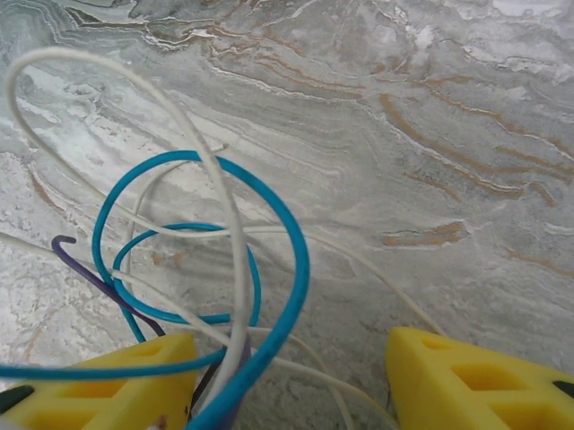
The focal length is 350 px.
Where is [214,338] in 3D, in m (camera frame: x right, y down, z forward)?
(-0.021, 0.036, 0.101)

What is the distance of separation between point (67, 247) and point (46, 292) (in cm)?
1.6

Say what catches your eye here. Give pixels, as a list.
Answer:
- cables [303,264]

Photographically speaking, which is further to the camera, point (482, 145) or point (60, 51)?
point (60, 51)

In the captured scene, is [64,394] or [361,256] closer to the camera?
[64,394]

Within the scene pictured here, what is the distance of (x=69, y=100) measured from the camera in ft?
0.46

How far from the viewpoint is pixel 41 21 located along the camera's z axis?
0.16 metres

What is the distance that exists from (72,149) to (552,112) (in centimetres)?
16.7

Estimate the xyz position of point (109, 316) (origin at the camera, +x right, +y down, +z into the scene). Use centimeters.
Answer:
(-5.8, 3.3, 11.2)

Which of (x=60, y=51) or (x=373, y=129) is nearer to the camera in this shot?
(x=373, y=129)

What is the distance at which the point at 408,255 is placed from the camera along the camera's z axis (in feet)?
0.33

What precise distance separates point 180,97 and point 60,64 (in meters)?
0.06

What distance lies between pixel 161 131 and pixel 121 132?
17mm

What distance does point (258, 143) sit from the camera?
121 millimetres

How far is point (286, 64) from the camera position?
12.8cm

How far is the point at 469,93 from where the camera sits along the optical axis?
0.370ft

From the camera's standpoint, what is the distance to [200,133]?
0.13 m

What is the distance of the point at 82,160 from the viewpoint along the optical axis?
0.432 ft
